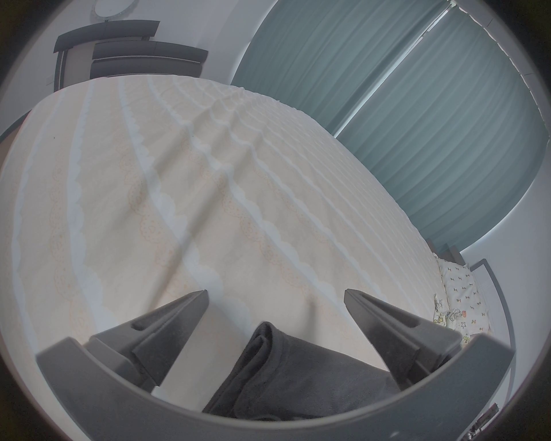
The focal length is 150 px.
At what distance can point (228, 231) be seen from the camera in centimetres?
12.3

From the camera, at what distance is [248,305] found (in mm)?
97

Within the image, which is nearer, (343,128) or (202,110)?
(202,110)

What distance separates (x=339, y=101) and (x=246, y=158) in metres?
1.448

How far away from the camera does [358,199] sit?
0.370 m

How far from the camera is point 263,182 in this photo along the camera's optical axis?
0.187 metres

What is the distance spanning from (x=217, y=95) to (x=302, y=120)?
1.738ft

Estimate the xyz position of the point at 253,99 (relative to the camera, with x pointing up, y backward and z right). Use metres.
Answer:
(0.463, -0.469, -0.082)

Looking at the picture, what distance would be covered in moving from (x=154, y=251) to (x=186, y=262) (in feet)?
0.078

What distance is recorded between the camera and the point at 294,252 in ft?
0.486

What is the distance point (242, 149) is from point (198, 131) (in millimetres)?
73

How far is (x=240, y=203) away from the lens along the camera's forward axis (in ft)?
0.482

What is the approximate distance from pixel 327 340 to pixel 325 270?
0.073 metres

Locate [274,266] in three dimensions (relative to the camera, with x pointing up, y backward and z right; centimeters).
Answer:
(-4.0, -12.7, 0.0)

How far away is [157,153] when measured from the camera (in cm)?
12.7

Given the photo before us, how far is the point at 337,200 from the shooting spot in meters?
0.281

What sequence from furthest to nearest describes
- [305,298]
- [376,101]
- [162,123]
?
[376,101], [162,123], [305,298]

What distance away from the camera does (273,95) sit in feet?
4.352

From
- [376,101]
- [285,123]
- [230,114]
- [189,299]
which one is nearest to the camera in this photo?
[189,299]

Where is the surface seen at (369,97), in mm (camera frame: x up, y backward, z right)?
(1047, -905, 807)

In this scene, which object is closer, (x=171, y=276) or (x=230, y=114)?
(x=171, y=276)

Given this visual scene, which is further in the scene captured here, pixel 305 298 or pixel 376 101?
pixel 376 101

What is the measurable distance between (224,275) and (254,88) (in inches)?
80.44
